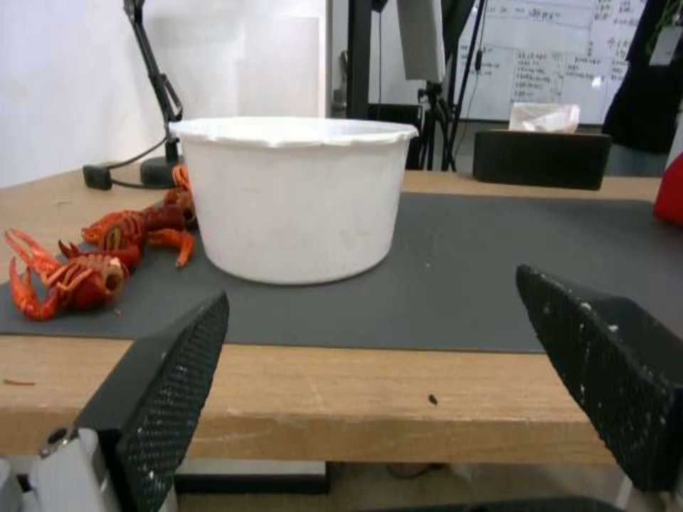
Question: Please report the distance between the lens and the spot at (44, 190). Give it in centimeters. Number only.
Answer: 54.6

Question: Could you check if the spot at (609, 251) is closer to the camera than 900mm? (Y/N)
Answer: Y.

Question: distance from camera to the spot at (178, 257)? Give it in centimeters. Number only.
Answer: 32.4

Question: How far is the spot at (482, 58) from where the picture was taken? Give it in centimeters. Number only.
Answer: 246.4

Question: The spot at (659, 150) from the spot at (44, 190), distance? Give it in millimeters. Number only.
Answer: 2077

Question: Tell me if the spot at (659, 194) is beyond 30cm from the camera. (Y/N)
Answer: Y.

